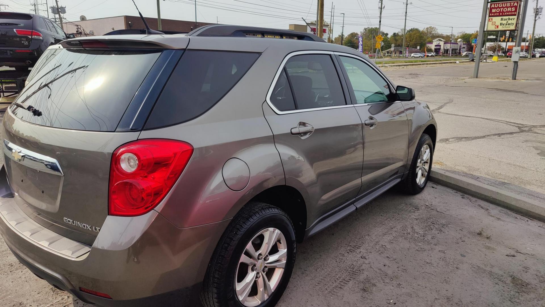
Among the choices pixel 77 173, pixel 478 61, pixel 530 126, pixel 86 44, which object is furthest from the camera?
pixel 478 61

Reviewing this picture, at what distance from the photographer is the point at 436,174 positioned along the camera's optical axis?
4930 millimetres

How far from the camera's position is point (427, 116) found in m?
4.38

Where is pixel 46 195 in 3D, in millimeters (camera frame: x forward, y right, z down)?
(2047, -1231, 232)

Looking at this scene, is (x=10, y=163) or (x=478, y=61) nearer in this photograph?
(x=10, y=163)

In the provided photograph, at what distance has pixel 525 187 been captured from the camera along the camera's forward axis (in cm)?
466

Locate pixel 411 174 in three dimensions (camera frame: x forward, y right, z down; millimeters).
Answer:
(4262, 1583, 240)

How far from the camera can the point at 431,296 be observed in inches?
104

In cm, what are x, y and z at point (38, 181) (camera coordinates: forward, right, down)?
(209, -131, 15)

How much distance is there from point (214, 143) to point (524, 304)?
2.37 meters

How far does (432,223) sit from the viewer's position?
3.78 metres

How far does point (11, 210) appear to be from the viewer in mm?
2289

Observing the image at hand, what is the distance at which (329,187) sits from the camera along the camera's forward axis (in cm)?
281

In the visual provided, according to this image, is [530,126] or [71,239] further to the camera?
[530,126]

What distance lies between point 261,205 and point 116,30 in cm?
175

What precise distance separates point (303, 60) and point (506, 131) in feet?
22.1

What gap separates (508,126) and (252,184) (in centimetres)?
816

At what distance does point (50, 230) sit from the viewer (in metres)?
2.05

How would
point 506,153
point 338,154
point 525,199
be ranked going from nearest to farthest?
point 338,154
point 525,199
point 506,153

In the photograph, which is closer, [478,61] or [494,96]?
[494,96]

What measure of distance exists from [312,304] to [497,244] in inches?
77.2

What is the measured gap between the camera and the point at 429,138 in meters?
4.48

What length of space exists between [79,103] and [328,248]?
2.26 m
